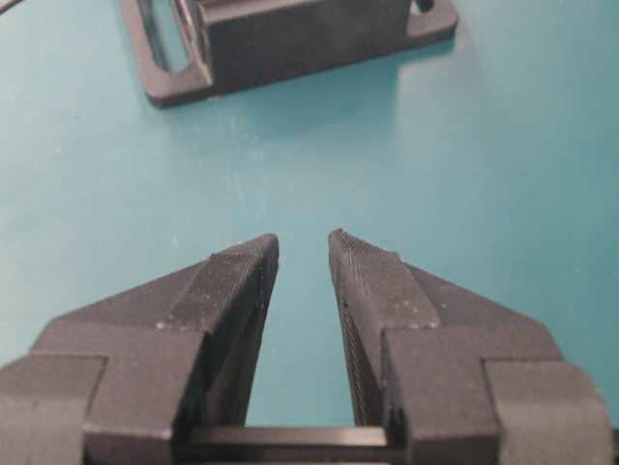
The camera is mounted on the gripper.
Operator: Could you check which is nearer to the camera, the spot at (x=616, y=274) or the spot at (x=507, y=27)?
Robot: the spot at (x=616, y=274)
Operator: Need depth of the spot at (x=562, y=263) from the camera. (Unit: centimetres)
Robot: 29 centimeters
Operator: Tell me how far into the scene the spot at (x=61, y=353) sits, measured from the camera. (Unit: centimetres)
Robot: 8 centimeters
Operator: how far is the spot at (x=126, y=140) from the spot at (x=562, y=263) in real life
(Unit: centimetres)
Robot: 22 centimeters
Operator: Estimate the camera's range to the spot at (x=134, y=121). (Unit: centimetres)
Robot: 33 centimeters
